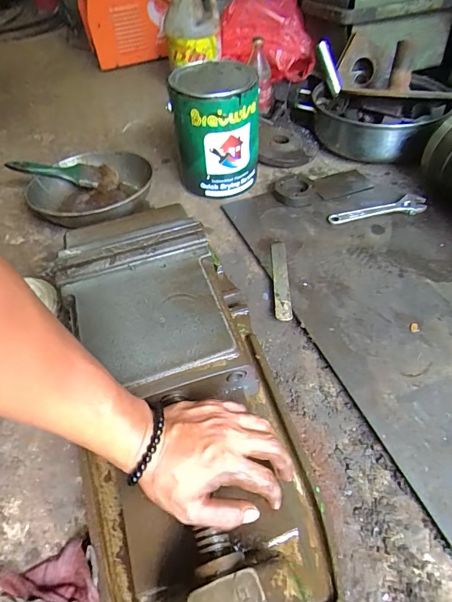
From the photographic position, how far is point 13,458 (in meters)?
0.485

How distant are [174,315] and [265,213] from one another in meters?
0.396

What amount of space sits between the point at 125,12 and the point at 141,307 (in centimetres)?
121.1

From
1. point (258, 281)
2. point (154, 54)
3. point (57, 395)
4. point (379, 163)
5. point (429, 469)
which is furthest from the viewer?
point (154, 54)

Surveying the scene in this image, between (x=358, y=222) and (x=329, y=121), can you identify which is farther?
(x=329, y=121)

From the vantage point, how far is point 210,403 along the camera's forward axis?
14.23 inches

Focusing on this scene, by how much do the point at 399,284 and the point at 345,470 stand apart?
0.319 meters

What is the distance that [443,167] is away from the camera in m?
0.719

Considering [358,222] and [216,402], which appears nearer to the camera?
[216,402]

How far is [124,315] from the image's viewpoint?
1.482 feet

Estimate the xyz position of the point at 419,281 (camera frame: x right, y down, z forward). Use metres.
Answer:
(0.318, -0.032, 0.629)

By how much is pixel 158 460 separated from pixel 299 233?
51.6 centimetres

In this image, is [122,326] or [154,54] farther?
[154,54]

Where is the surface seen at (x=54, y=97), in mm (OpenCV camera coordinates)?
(-545, -648, 1220)

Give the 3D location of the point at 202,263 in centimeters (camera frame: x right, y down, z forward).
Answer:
(-3.1, -4.9, 50.1)

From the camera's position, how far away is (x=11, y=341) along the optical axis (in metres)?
0.232

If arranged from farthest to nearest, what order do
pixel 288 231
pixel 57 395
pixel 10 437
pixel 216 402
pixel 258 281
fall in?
pixel 288 231 → pixel 258 281 → pixel 10 437 → pixel 216 402 → pixel 57 395

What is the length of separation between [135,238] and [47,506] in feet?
1.141

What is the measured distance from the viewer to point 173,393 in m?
0.395

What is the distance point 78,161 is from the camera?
33.93 inches

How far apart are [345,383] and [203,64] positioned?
64.7cm

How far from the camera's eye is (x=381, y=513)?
42.4 centimetres

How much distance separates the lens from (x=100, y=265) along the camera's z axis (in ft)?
1.645
